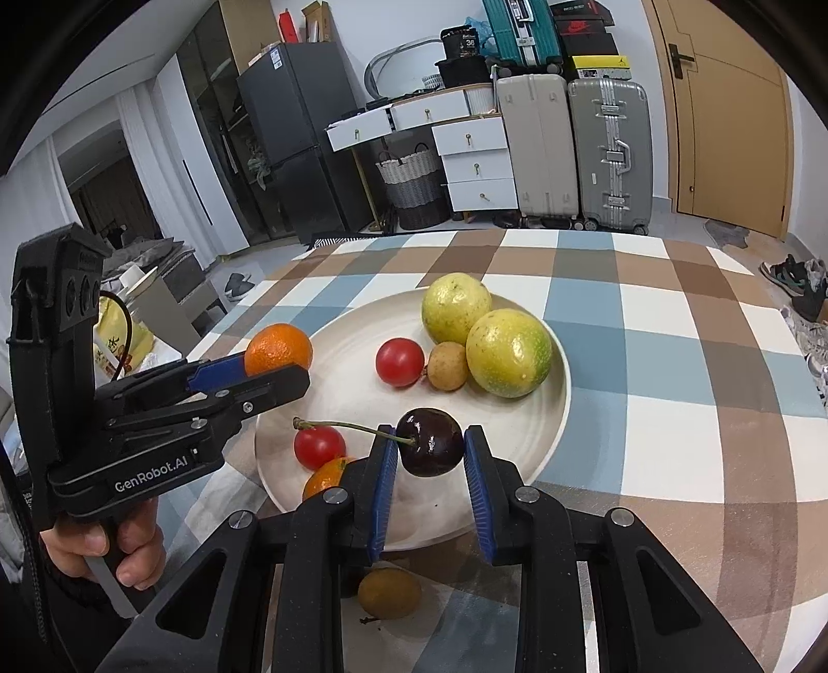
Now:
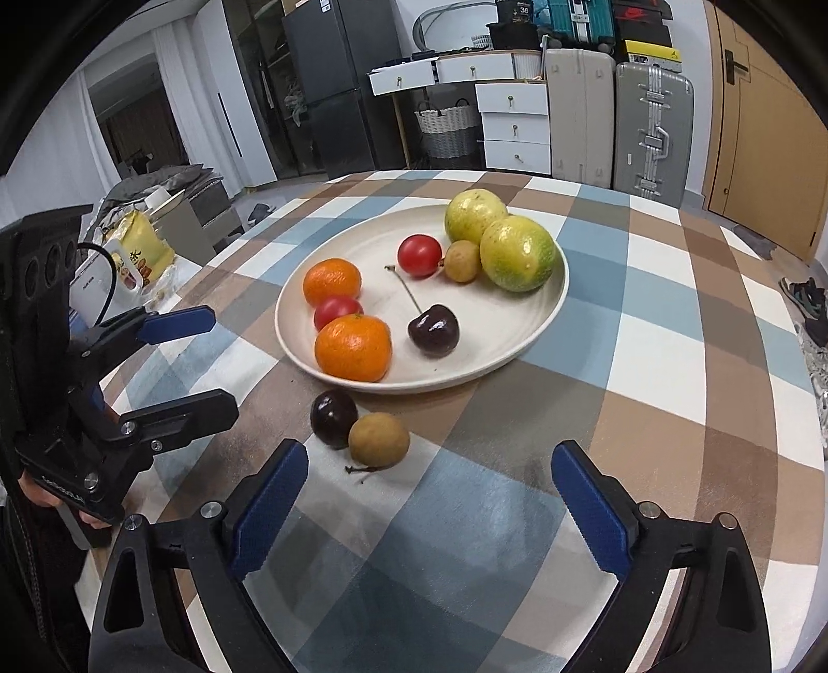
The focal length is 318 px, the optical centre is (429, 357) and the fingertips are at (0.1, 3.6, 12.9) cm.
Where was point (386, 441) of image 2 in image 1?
[396, 602]
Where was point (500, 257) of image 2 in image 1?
[491, 368]
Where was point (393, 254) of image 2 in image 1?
[370, 360]
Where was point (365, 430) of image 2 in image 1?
[373, 595]
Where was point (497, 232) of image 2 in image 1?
[483, 338]
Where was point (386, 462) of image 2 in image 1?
[399, 616]
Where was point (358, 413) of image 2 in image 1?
[363, 569]
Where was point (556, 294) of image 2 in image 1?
[558, 394]
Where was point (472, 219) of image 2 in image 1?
[452, 316]
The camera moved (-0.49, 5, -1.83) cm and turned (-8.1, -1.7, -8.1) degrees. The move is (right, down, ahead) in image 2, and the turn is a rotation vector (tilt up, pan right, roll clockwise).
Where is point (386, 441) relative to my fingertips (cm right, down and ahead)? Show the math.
Same point in image 1: (396, 602)
Lens distortion: too large to triangulate
Depth ≈ 14.4 cm
Right of the camera = (x - centre x) · depth / focal length = (386 - 429) · 14.4 / 318 = -1.9 cm
Down from the camera = (y - centre y) · depth / focal length = (441 - 357) · 14.4 / 318 = 3.8 cm
From the fingertips = (right, down, depth) - fingertips = (-1.9, 3.8, 14.4) - (0.1, 3.6, 12.9) = (-2.0, 0.2, 1.5) cm
Between the fingers? maybe
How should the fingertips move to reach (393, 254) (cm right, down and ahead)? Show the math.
Same point in image 1: (370, 360)
Lens distortion: too large to triangulate
Depth ≈ 28.0 cm
Right of the camera ≈ -3.4 cm
Down from the camera ≈ -9.5 cm
From the fingertips = (right, down, depth) - fingertips = (-3.4, -9.5, 28.0) - (0.1, 3.6, 12.9) = (-3.5, -13.1, 15.1) cm
Between the fingers? no
